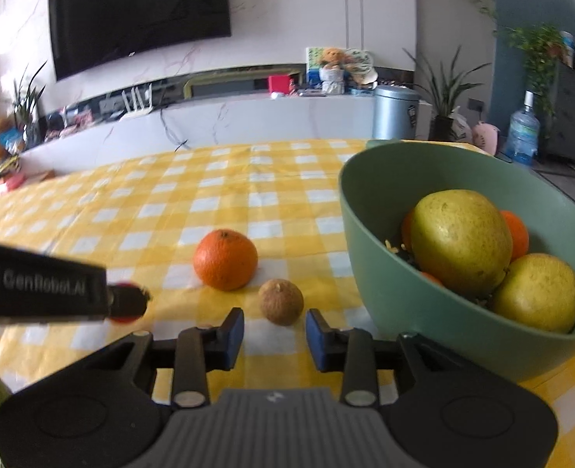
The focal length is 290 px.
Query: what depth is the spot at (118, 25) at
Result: 1.20 meters
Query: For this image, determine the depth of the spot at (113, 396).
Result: 0.05 meters
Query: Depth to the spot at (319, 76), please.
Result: 1.62 meters
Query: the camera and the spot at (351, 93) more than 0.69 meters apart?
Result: yes
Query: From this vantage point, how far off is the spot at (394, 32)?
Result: 1.50 meters
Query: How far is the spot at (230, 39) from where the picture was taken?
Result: 1.46 meters
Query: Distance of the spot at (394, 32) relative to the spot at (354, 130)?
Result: 0.80 meters
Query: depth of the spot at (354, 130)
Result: 1.63 meters
